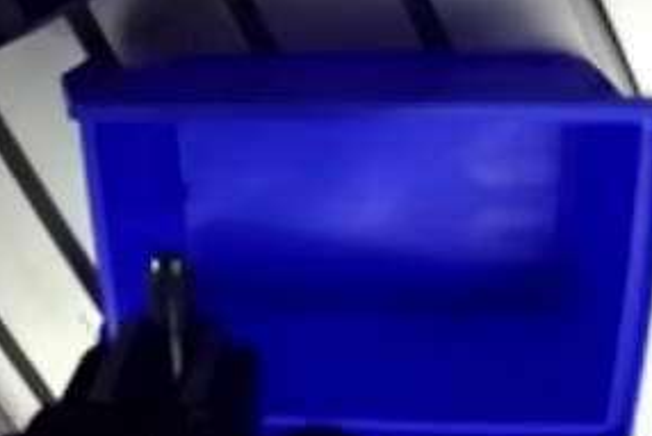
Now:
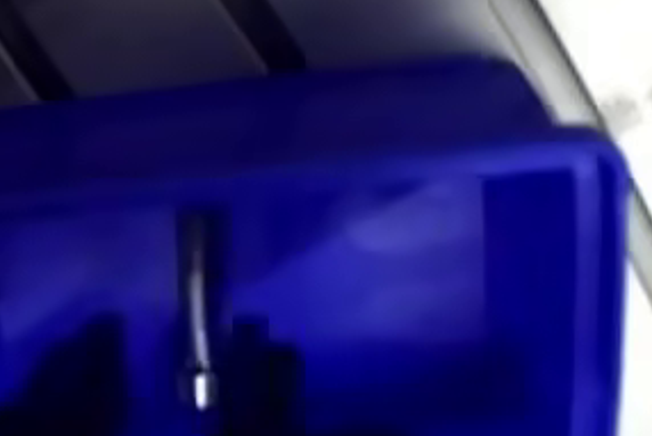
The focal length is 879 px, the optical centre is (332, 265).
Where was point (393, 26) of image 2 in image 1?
[511, 26]
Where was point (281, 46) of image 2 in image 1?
[432, 32]
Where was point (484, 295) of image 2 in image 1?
[552, 220]
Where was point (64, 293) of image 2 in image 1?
[245, 195]
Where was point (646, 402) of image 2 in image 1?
out of view
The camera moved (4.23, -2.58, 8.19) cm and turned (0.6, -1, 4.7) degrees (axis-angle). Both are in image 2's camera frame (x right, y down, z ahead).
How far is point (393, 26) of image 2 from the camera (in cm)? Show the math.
Match in image 1: (511, 26)
Lens distortion: too large to triangulate
Depth by eye ≈ 18.5 cm
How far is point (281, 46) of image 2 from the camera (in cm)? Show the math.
Match in image 1: (432, 32)
Lens distortion: too large to triangulate
Depth by eye ≈ 19.1 cm
